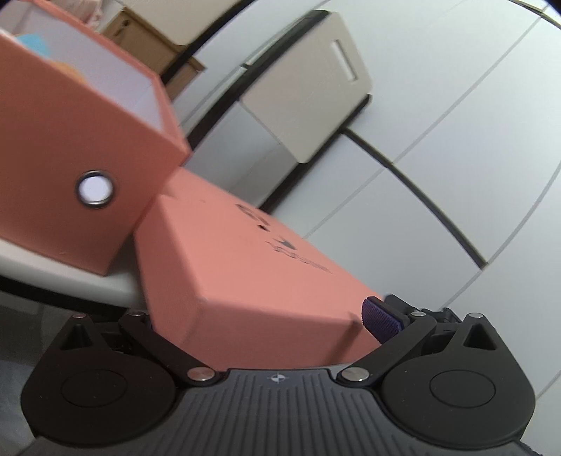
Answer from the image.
| farther from camera (pixel <351, 183> vs pixel <399, 227>) | pixel <351, 183> |
| farther from camera (pixel <57, 252> vs pixel <364, 261>) | pixel <364, 261> |
| farther from camera (pixel <323, 47> vs pixel <138, 41>) | pixel <138, 41> |
| depth reading for pixel <100, 239> | 14.3 centimeters |
| d(pixel <138, 41>, pixel <57, 252>) | 83.1 centimeters |
